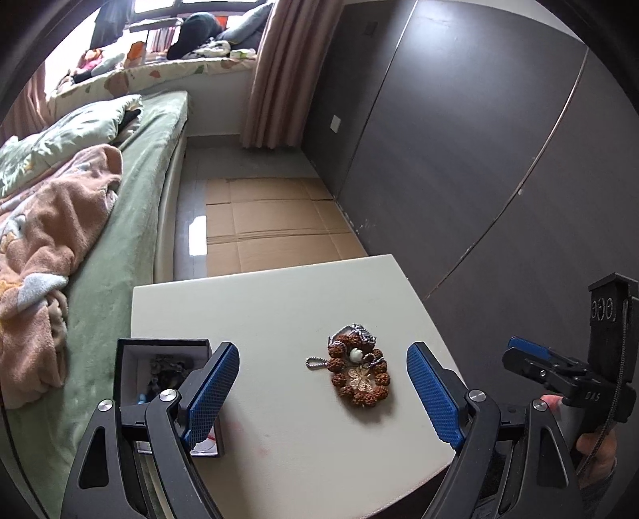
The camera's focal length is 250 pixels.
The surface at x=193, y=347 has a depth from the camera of 22cm.
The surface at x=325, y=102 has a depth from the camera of 123cm.
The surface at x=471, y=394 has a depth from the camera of 7cm.
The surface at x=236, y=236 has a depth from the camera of 98cm.
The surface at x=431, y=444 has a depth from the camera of 25cm.
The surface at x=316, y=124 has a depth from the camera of 138cm.
